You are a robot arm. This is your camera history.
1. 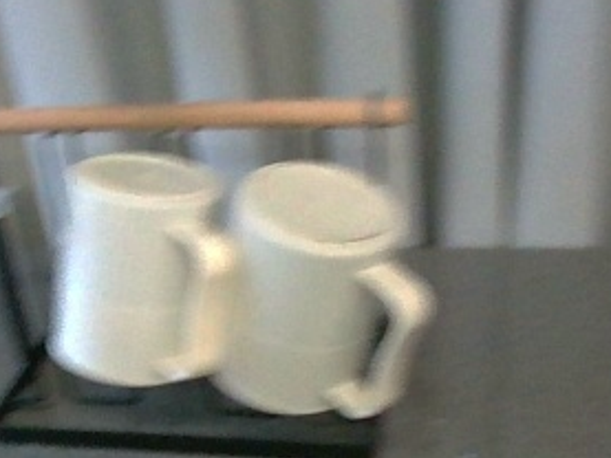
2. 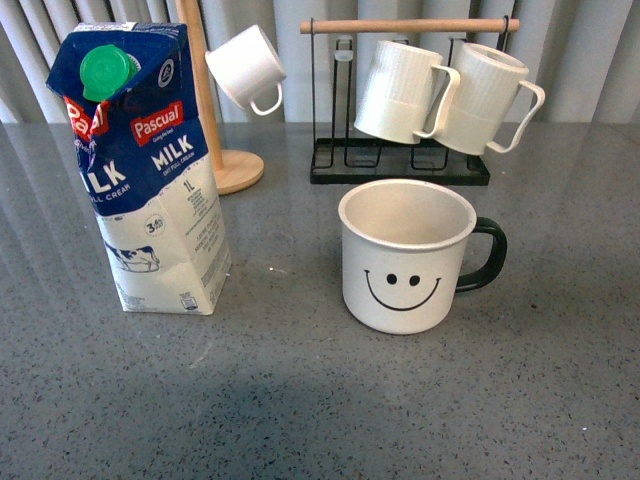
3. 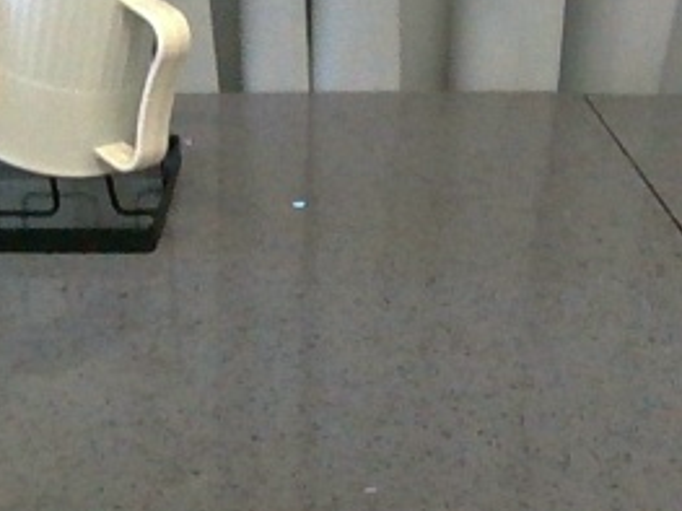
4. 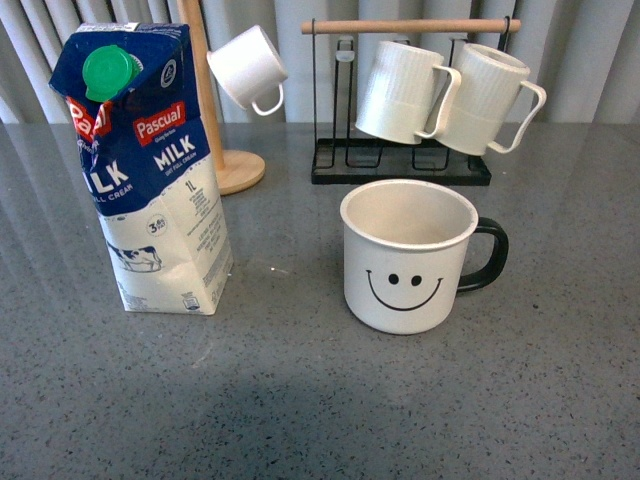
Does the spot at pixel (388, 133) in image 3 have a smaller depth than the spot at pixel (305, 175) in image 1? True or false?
false
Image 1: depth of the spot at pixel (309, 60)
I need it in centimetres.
63.7
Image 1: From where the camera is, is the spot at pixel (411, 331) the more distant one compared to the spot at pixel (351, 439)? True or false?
false
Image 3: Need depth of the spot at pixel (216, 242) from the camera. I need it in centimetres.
51.6
